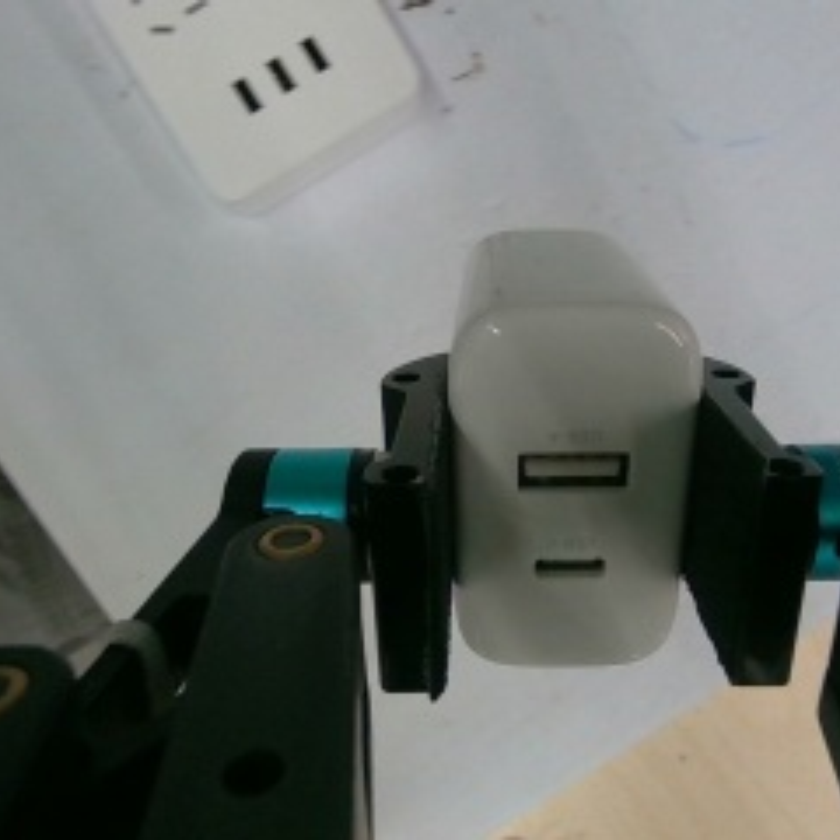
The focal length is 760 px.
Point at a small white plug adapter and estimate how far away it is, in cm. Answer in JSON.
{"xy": [575, 358], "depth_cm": 9.3}
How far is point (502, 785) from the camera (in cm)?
32.7
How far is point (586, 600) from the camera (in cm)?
10.8
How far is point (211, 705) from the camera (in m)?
0.054
